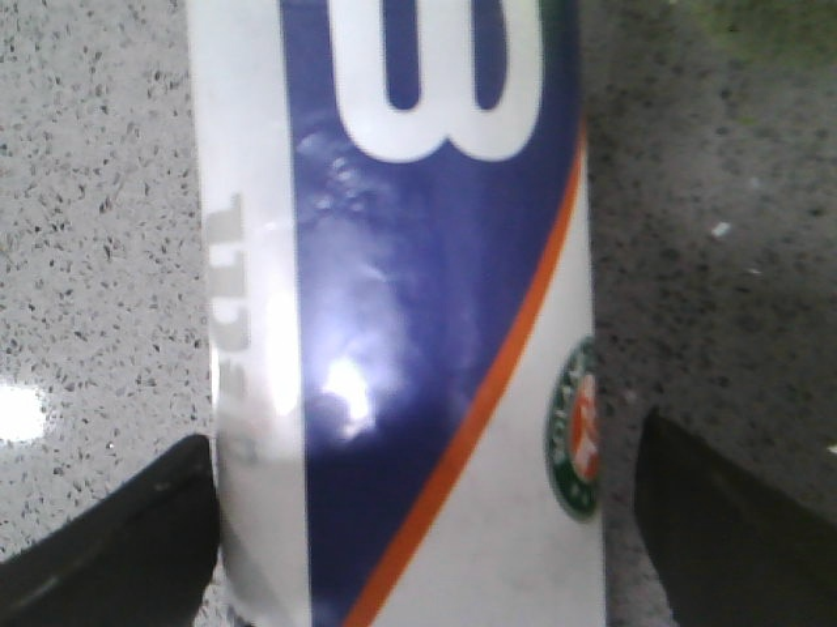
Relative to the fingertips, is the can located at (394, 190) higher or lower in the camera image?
higher
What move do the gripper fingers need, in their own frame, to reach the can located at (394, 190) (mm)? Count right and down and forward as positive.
(-5, -55, -16)
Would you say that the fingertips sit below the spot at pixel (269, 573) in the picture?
no
